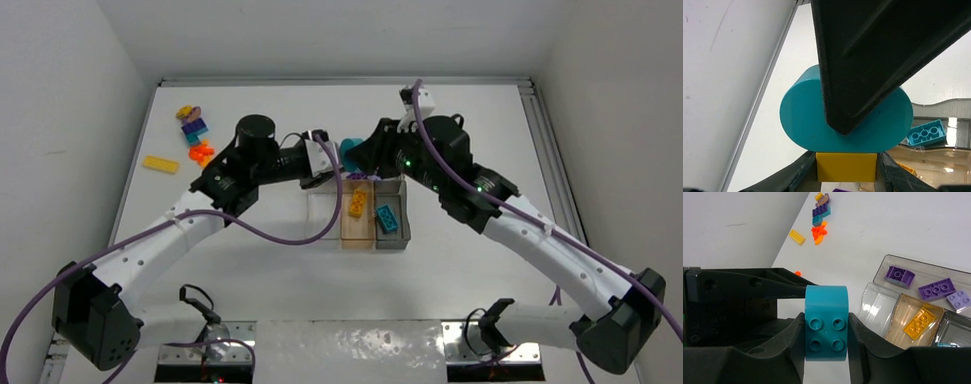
Input: Which one is less far from the gripper tips: the teal brick near (802, 121) or the small yellow brick near (846, 165)?
Output: the small yellow brick
